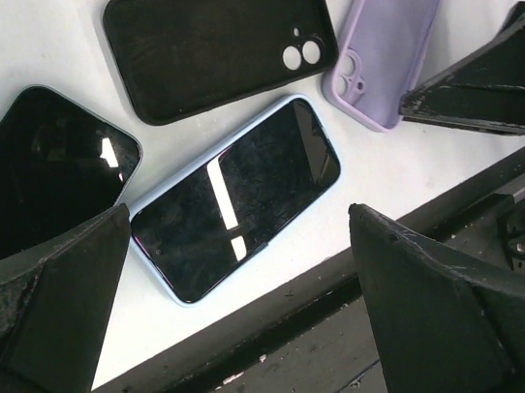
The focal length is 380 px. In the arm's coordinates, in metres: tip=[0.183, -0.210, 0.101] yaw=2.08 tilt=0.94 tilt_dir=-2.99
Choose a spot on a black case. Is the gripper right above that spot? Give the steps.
Black case: at (198, 46)
Spot straight below the gripper: (177, 190)
Offset right in the picture ≈ 0.015 m
Offset up in the picture ≈ 0.089 m
Picture right, in the arm's axes = (cos(yaw), sin(yaw)) = (cos(2.08), sin(2.08)) = (-0.487, 0.873)
Picture up, in the arm's axes = (-sin(yaw), cos(yaw)) = (-0.873, -0.487)
Move = offset right × picture right + offset up × picture up = 0.015 × (-0.487, 0.873) + 0.089 × (-0.873, -0.487) = (-0.085, -0.030) m
Target = tip + move = (0.183, -0.210) + (-0.085, -0.030) = (0.098, -0.240) m
Distance to move = √((-0.085)² + (-0.030)²) = 0.090 m
Lined up (within 0.02 m)? 0.090 ≥ 0.02, so no
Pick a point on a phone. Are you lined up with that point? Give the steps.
Phone: at (215, 214)
Spot straight below the gripper: (177, 190)
Offset right in the picture ≈ 0.023 m
Offset up in the picture ≈ -0.015 m
Picture right, in the arm's axes = (cos(yaw), sin(yaw)) = (cos(2.08), sin(2.08)) = (-0.487, 0.873)
Picture up, in the arm's axes = (-sin(yaw), cos(yaw)) = (-0.873, -0.487)
Move = offset right × picture right + offset up × picture up = 0.023 × (-0.487, 0.873) + (-0.015) × (-0.873, -0.487) = (0.002, 0.027) m
Target = tip + move = (0.183, -0.210) + (0.002, 0.027) = (0.185, -0.183) m
Distance to move = √(0.002² + 0.027²) = 0.027 m
Lined up (within 0.02 m)? 0.027 ≥ 0.02, so no
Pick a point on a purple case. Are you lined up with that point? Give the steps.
Purple case: at (387, 27)
Spot straight below the gripper: (177, 190)
Offset right in the picture ≈ 0.179 m
Offset up in the picture ≈ 0.123 m
Picture right, in the arm's axes = (cos(yaw), sin(yaw)) = (cos(2.08), sin(2.08)) = (-0.487, 0.873)
Picture up, in the arm's axes = (-sin(yaw), cos(yaw)) = (-0.873, -0.487)
Move = offset right × picture right + offset up × picture up = 0.179 × (-0.487, 0.873) + 0.123 × (-0.873, -0.487) = (-0.195, 0.096) m
Target = tip + move = (0.183, -0.210) + (-0.195, 0.096) = (-0.012, -0.114) m
Distance to move = √((-0.195)² + 0.096²) = 0.217 m
Lined up (within 0.02 m)? 0.217 ≥ 0.02, so no
